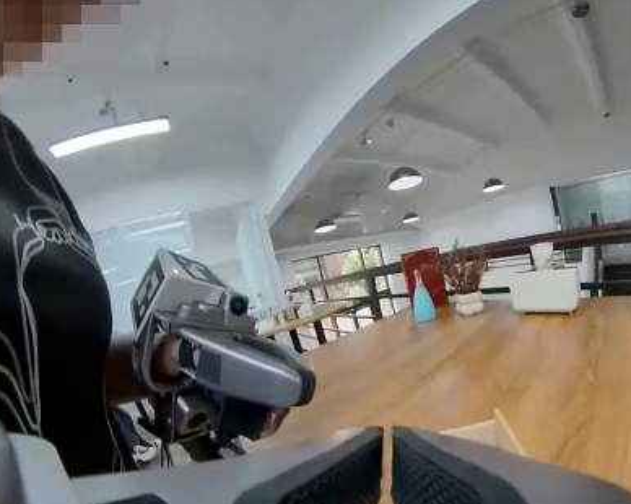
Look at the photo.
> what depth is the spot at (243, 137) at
3.861 metres.
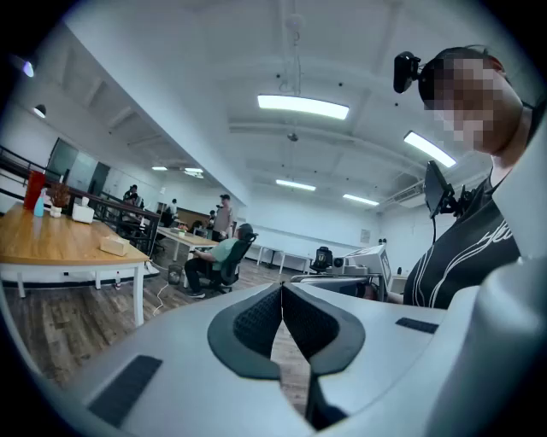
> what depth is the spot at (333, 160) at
3.256 metres.
